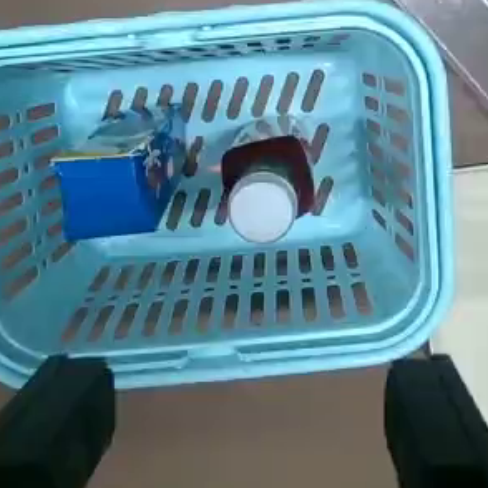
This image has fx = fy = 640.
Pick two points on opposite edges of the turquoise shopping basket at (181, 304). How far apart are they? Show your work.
Real size ~ 23.1 cm
Opposite edges: (170, 13), (203, 380)
Size in the image = sqrt((203 - 170)**2 + (380 - 13)**2) = 368 px
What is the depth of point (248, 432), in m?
0.625
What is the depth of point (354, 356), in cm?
41.6
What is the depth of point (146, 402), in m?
0.618
